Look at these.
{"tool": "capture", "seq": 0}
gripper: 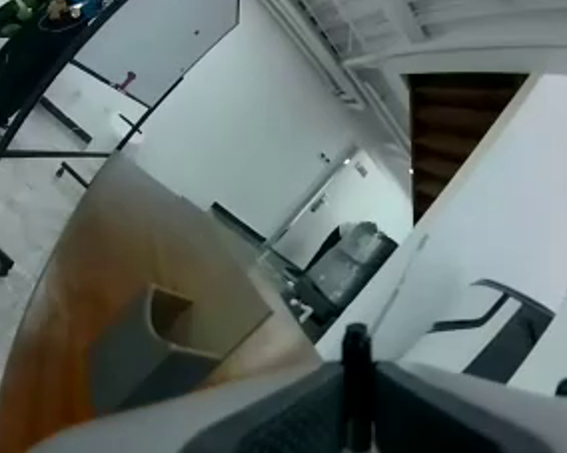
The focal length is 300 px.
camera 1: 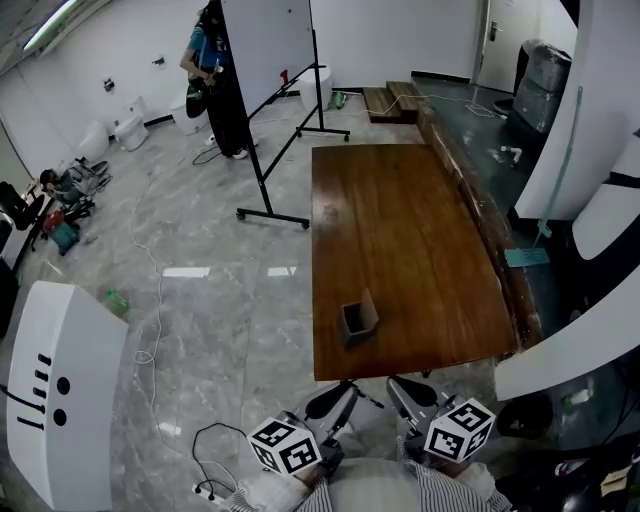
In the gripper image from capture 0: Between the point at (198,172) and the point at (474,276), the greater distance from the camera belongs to the point at (198,172).
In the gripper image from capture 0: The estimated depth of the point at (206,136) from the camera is 3.4 metres.
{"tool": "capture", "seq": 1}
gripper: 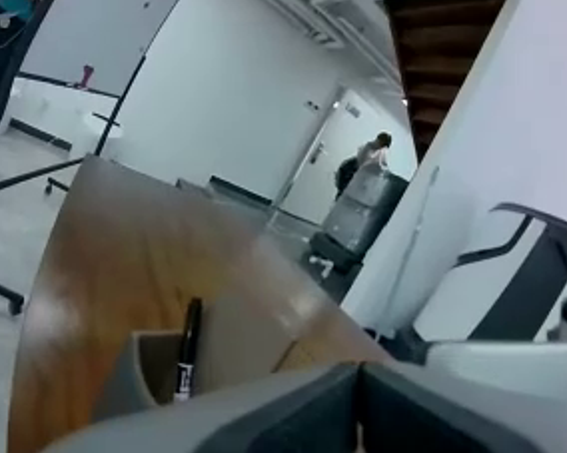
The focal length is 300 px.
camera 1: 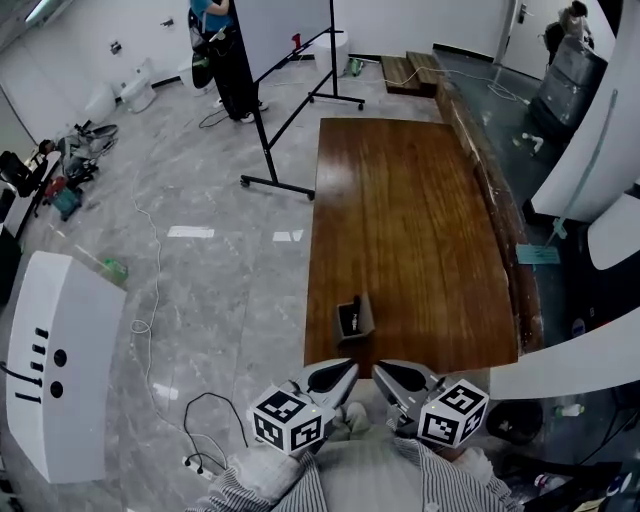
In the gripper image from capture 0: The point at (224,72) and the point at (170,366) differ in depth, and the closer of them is the point at (170,366).
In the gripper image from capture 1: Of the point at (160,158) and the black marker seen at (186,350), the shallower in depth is the black marker seen at (186,350).
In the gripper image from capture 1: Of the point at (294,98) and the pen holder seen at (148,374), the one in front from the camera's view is the pen holder seen at (148,374).
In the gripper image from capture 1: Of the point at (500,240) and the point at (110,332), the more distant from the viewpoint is the point at (500,240).
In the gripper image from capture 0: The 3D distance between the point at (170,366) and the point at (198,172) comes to 3.4 metres.
